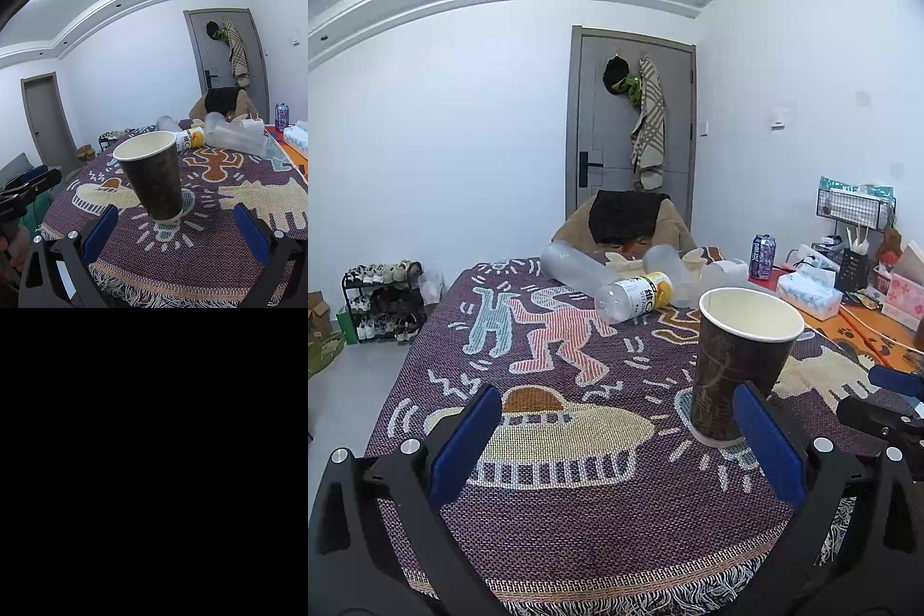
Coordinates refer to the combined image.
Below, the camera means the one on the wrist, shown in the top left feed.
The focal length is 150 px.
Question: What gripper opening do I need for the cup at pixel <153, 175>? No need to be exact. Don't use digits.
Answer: Seven centimetres.

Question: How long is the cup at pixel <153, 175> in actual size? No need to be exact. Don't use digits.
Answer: Fourteen centimetres.

